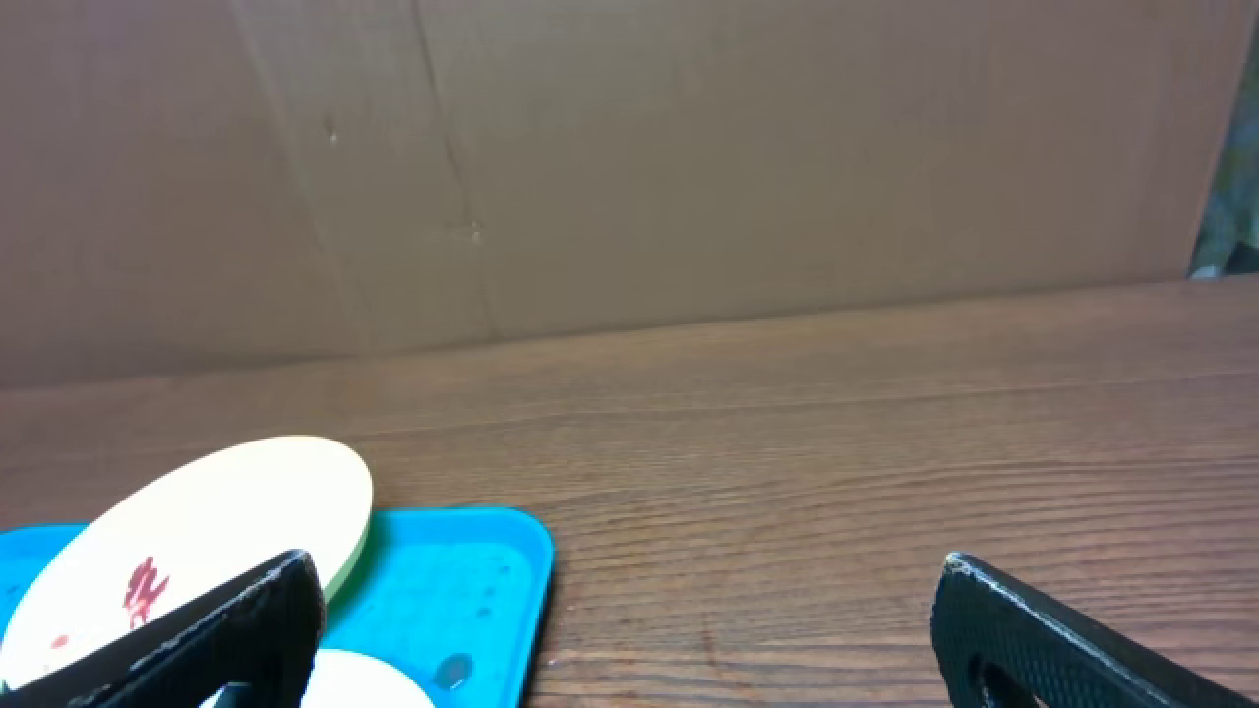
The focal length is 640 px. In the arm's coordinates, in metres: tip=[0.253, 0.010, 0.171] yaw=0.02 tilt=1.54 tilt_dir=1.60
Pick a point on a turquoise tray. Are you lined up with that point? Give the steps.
Turquoise tray: pixel (439, 602)
Spot straight below the gripper: below the picture
Error right in the picture ≈ -0.125 m
Error up in the picture ≈ 0.174 m
Picture right, in the arm's axes = (cos(yaw), sin(yaw)) = (cos(0.02), sin(0.02)) = (1.000, 0.020)
Picture up, in the arm's axes = (-sin(yaw), cos(yaw)) = (-0.020, 1.000)
Move = error right × picture right + error up × picture up = -0.125 × (1.000, 0.020) + 0.174 × (-0.020, 1.000) = (-0.128, 0.171) m
Target = tip + move = (0.253, 0.010) + (-0.128, 0.171) = (0.125, 0.181) m
Length of the move = √((-0.128)² + 0.171²) = 0.214 m
Lined up (within 0.02 m)? 0.214 ≥ 0.02, so no
